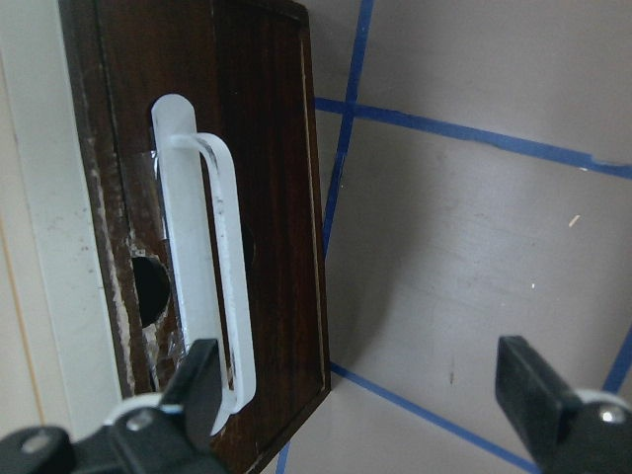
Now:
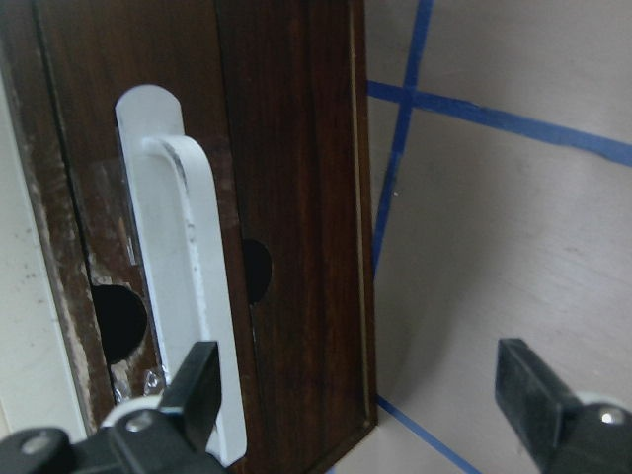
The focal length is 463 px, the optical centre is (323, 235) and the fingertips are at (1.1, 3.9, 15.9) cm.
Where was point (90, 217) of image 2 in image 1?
[132, 199]
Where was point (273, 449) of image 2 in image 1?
[258, 409]
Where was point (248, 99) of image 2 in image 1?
[235, 108]
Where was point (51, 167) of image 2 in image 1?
[107, 156]
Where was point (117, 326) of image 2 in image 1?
[147, 293]
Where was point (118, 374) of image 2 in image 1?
[148, 336]
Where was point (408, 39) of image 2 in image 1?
[347, 65]
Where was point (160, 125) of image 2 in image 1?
[182, 126]
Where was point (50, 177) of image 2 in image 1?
[107, 164]
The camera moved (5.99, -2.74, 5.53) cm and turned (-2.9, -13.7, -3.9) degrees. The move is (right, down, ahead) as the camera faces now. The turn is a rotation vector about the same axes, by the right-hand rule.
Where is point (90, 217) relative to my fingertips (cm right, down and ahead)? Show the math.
Match in image 1: (132, 199)
Lens distortion: small
Corrected for the turn = (132, 199) rotated by (2.9, 13.7, 3.9) degrees = (255, 170)
Shift in x = 255 − 90 = 165 px
Pixels from centre = 255 − 323 = -68 px
Depth = (focal length × move right − pixels from centre × move ahead) ÷ shift = (463 × 5.99 − (-68) × 5.53) ÷ 165 = (2773.37 − (-376.04)) ÷ 165 = 3149.41 ÷ 165 = 19.1 cm
Right of the camera = (x − centre x) × depth ÷ focal length = (90 − 323) × 19.1 ÷ 463 = -9.6 cm
Down from the camera = (y − centre y) × depth ÷ focal length = (217 − 235) × 19.1 ÷ 463 = -0.7 cm
Offset = (right, down, depth) − fingertips = (-9.6, -0.7, 19.1) − (1.1, 3.9, 15.9) = (-10.7, -4.6, 3.2) cm
Between the fingers? no
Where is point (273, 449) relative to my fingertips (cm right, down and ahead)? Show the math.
Match in image 1: (258, 409)
Lens distortion: small
Corrected for the turn = (258, 409) rotated by (2.9, 13.7, 3.9) degrees = (359, 381)
Shift in x = 359 − 273 = 86 px
Pixels from centre = 359 − 323 = 36 px
Depth = (focal length × move right − pixels from centre × move ahead) ÷ shift = (463 × 5.99 − 36 × 5.53) ÷ 86 = (2773.37 − 199.08) ÷ 86 = 2574.29 ÷ 86 = 29.9 cm
Right of the camera = (x − centre x) × depth ÷ focal length = (273 − 323) × 29.9 ÷ 463 = -3.2 cm
Down from the camera = (y − centre y) × depth ÷ focal length = (449 − 235) × 29.9 ÷ 463 = 13.8 cm
Offset = (right, down, depth) − fingertips = (-3.2, 13.8, 29.9) − (1.1, 3.9, 15.9) = (-4.3, 9.9, 14.0) cm
Between the fingers? no
